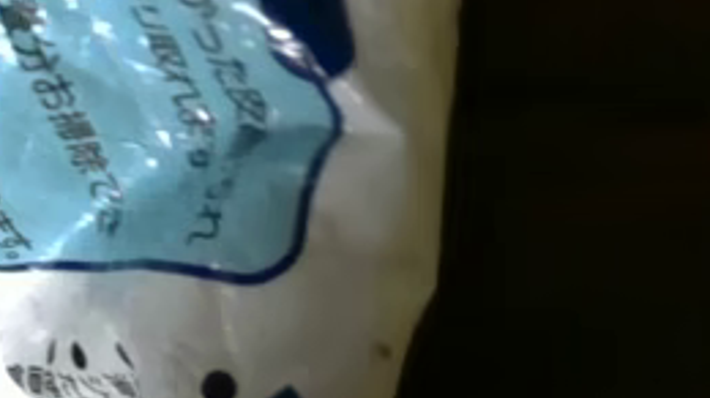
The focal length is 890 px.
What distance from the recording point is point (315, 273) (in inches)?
2.68

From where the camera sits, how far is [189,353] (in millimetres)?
67

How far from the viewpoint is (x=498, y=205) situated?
0.285 feet

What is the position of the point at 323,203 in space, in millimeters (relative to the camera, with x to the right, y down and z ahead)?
(-3, 0, 68)

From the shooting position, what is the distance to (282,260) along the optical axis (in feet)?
0.221

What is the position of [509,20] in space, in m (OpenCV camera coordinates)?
(0.013, -0.016, 0.083)

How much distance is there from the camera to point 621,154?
8.0 cm

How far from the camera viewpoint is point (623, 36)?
0.078 meters

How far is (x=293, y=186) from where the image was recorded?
6.8cm

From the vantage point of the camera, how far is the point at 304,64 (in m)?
0.067

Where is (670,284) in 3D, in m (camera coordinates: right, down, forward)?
(0.025, 0.007, 0.080)

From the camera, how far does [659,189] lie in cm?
7.8
